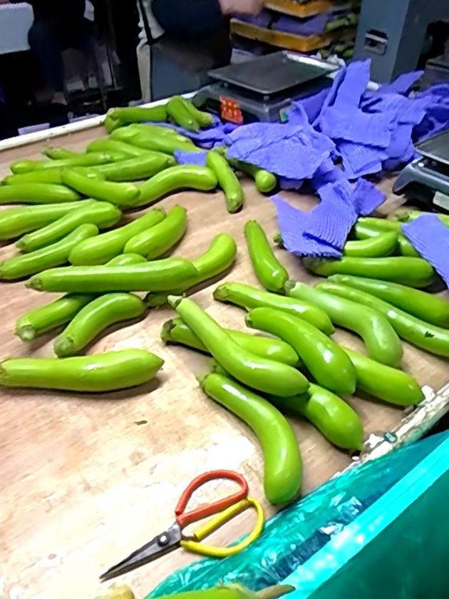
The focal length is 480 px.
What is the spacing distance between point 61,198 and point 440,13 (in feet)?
4.914

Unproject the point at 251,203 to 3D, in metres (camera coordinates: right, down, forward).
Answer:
(0.060, -0.216, 1.080)

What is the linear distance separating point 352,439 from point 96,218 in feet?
2.091

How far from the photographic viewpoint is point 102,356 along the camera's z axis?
66.7 cm

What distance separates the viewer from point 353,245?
871 mm

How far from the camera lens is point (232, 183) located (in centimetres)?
103.8

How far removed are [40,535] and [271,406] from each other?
30.3 cm

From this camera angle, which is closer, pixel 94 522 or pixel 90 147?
pixel 94 522

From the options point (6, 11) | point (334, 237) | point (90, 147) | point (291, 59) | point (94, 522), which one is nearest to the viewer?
point (94, 522)

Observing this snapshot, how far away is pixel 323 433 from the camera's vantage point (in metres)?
0.600

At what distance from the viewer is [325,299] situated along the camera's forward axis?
75.9cm

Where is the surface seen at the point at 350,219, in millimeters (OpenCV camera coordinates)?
(243, -153, 923)

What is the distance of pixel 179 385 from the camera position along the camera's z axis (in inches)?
26.75

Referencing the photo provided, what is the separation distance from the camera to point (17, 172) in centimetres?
108.6

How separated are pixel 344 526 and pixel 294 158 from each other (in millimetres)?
795

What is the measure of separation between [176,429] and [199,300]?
253 mm

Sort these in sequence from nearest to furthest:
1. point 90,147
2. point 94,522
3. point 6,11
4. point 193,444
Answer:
point 94,522 → point 193,444 → point 90,147 → point 6,11

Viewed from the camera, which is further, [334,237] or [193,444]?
[334,237]

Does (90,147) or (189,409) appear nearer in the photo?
(189,409)

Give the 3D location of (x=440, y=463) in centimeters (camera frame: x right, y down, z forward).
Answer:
(24.2, 18.3, 53.6)

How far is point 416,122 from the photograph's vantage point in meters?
1.242

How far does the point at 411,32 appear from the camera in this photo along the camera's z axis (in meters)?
1.605

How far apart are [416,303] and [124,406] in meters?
0.476
